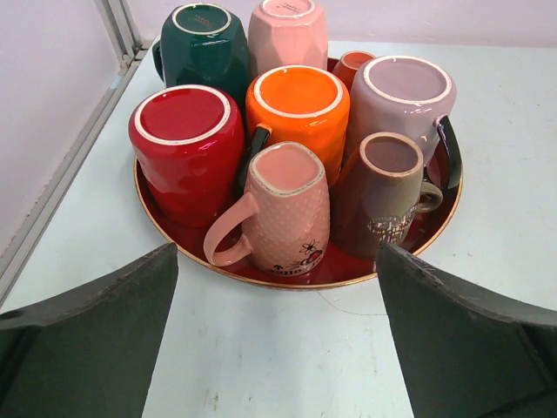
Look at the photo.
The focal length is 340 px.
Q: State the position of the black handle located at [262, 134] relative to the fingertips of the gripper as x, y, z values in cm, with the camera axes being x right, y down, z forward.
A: (-1.3, -7.1, 10.3)
